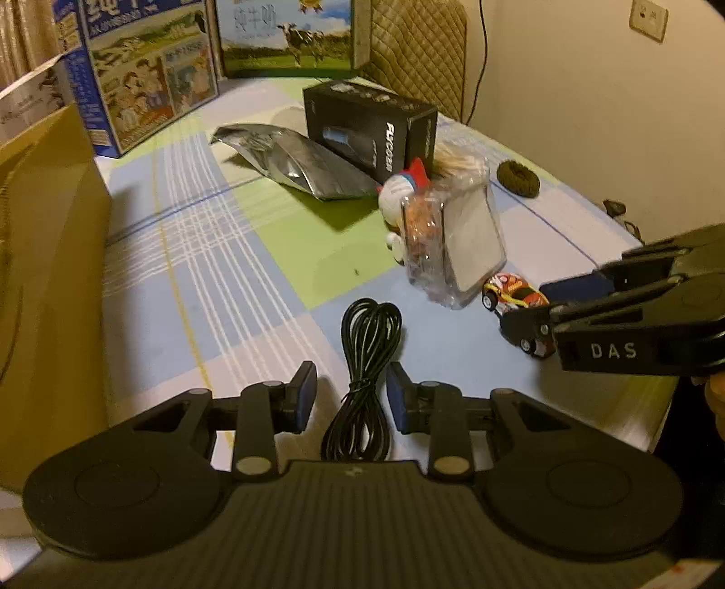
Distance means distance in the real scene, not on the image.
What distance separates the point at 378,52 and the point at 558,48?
0.45 m

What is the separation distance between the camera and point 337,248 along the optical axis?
0.25 metres

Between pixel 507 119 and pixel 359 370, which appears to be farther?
pixel 507 119

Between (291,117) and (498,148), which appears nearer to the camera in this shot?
(498,148)

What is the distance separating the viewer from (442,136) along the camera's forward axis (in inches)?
14.77

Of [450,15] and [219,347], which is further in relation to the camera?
[450,15]

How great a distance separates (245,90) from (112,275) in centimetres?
43.5

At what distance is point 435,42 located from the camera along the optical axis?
710 mm

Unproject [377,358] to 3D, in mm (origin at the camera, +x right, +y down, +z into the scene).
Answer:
(12, 36, 168)

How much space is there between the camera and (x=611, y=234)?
0.860ft

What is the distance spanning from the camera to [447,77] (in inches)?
31.42

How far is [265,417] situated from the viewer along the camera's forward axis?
0.08 meters

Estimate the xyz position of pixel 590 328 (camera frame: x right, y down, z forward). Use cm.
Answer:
(8.6, 1.5, 10.0)

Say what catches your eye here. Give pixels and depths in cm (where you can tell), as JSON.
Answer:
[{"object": "silver pouch", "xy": [299, 163], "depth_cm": 24.2}, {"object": "coiled black cable", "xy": [365, 363]}]

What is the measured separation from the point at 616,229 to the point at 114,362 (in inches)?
17.92

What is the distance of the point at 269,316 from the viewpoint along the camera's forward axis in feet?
0.69

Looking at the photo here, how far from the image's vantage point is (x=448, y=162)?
299mm

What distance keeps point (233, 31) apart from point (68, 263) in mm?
569
